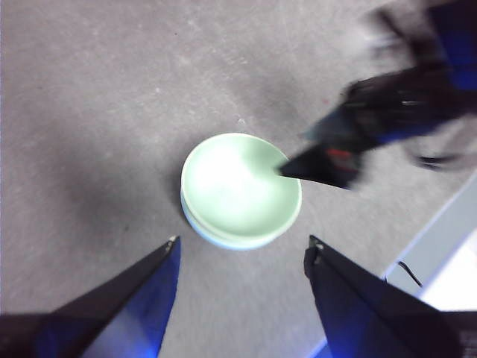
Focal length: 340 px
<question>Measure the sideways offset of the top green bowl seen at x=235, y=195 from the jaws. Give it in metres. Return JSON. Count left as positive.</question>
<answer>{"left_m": 0.011}</answer>
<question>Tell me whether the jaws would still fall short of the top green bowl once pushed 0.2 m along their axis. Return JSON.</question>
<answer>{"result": true}</answer>
